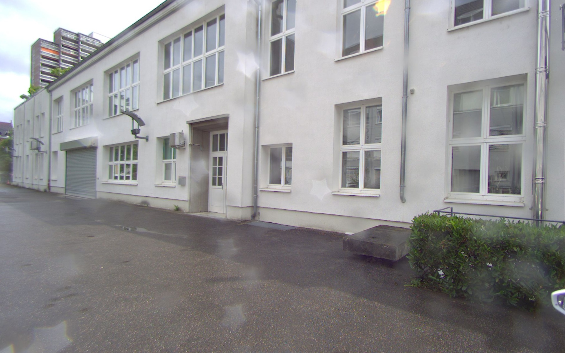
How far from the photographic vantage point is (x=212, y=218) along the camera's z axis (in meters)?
9.53

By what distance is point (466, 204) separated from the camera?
6102 mm

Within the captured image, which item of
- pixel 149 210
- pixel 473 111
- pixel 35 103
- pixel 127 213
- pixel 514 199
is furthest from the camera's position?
pixel 35 103

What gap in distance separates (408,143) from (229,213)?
6.07 m

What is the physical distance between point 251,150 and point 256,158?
35 centimetres

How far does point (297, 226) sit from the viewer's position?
875cm

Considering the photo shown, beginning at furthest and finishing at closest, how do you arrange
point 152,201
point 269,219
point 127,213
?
point 152,201, point 127,213, point 269,219

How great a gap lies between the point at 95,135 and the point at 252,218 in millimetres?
13886

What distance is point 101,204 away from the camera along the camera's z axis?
43.1 ft

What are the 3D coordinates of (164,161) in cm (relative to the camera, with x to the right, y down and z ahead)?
(-561, -75, 1351)

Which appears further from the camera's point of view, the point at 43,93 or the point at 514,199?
the point at 43,93

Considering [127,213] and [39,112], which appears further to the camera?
[39,112]

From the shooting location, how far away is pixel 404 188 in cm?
688

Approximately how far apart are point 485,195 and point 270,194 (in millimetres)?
5839

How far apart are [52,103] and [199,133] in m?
21.0

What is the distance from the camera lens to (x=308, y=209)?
8598 mm

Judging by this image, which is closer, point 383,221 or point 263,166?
point 383,221

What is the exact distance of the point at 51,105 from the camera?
24506mm

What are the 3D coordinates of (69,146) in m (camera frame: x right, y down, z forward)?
(-15.04, -2.14, 20.24)

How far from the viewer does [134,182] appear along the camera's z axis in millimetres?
14580

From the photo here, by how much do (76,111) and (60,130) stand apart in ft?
9.96

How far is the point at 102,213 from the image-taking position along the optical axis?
1058cm

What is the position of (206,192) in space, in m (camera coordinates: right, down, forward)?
(-3.25, 0.56, 12.10)
